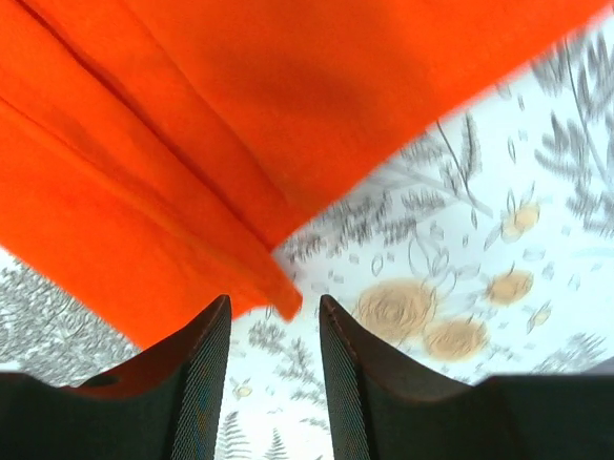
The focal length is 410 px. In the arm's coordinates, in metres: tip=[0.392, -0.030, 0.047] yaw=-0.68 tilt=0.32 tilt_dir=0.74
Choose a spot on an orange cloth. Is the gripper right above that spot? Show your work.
Orange cloth: at (138, 141)
Going straight down, the gripper lands at: (271, 264)
Gap right in the picture ≈ -0.046 m
Gap up in the picture ≈ 0.052 m
Picture right, in the arm's axes = (cos(yaw), sin(yaw)) = (cos(-0.68), sin(-0.68)) = (0.778, -0.629)
Picture up, in the arm's axes = (-sin(yaw), cos(yaw)) = (0.629, 0.778)
Move = gap right * picture right + gap up * picture up = -0.046 * (0.778, -0.629) + 0.052 * (0.629, 0.778) = (-0.003, 0.069) m
New position = tip + move = (0.392, -0.030) + (-0.003, 0.069) = (0.389, 0.039) m
Length of the move = sqrt((-0.003)^2 + 0.069^2) = 0.069 m
Lined up (within 0.02 m)? 0.069 >= 0.02, so no
